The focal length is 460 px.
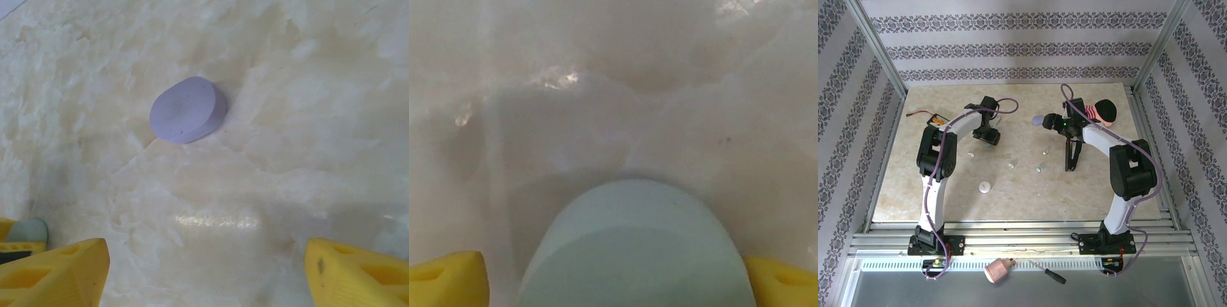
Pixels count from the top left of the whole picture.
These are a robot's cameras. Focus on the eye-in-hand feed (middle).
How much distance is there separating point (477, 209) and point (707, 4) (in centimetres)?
6.2

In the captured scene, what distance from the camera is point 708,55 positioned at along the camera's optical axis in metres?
0.08

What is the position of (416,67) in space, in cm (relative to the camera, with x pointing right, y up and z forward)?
(-3.9, 1.7, 8.7)

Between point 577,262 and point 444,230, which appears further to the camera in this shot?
point 444,230

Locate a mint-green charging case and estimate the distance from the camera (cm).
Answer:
[630,293], 7.0 cm

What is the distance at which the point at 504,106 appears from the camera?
0.292 ft

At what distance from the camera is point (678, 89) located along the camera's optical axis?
0.09 meters

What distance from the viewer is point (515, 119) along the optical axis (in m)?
0.09

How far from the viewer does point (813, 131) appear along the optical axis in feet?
0.29

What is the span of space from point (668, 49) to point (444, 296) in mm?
56

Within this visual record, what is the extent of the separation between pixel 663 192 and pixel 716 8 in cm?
3.5

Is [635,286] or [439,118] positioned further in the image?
[439,118]

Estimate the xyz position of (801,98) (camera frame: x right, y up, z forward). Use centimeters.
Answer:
(3.6, 1.0, 8.6)

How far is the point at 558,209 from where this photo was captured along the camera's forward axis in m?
0.10

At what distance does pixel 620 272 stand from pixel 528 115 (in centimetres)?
3.6

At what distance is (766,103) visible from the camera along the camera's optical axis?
0.284ft

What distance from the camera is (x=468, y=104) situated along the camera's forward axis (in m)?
0.09
